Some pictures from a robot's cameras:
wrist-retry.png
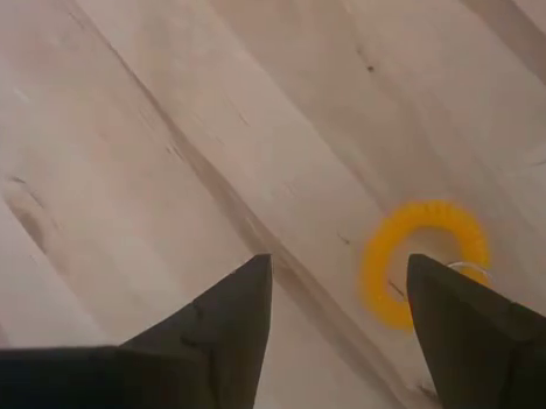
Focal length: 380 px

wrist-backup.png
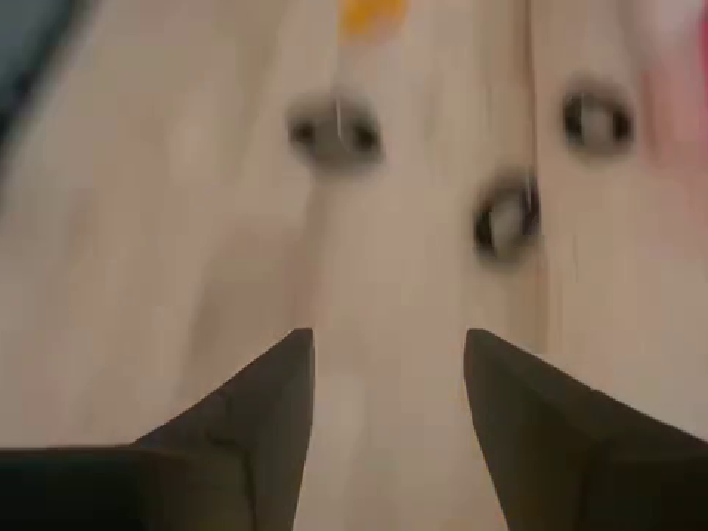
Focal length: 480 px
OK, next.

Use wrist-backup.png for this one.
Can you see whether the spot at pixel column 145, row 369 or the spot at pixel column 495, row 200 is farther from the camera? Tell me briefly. Probably the spot at pixel column 495, row 200.
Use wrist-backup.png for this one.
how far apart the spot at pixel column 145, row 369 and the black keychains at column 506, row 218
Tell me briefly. Approximately 21.9 centimeters.
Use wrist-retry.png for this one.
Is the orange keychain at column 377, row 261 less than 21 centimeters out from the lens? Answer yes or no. Yes
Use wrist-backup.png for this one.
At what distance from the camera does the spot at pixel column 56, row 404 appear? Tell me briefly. Somewhere near 24.0 centimeters.
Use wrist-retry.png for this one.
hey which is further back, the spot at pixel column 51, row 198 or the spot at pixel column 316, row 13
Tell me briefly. Probably the spot at pixel column 51, row 198.
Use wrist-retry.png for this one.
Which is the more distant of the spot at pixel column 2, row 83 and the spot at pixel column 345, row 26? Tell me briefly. The spot at pixel column 2, row 83 is further away.
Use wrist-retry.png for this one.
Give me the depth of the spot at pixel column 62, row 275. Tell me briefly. About 20.2 centimeters from the camera.
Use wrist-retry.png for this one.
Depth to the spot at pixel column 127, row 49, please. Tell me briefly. About 18.9 centimeters.
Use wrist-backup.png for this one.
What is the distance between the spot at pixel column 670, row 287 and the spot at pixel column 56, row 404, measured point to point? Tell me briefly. About 33.6 centimeters.
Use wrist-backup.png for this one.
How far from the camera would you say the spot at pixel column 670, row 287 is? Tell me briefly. Depth: 27.0 centimeters.
